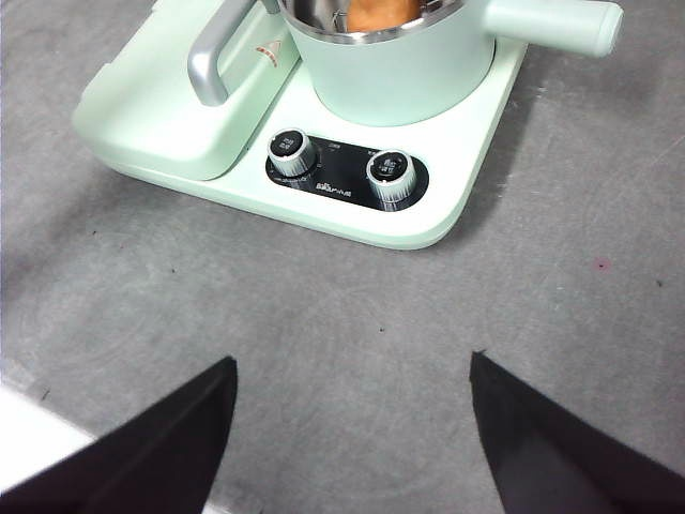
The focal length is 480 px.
**Question:** how far forward along the approach axis is the steamer located at (406, 63) relative to the finger tips
Give it in inches.
**Answer:** 9.6 inches forward.

**Question:** left or right for the steamer located at (406, 63)
**Answer:** Right, that's it.

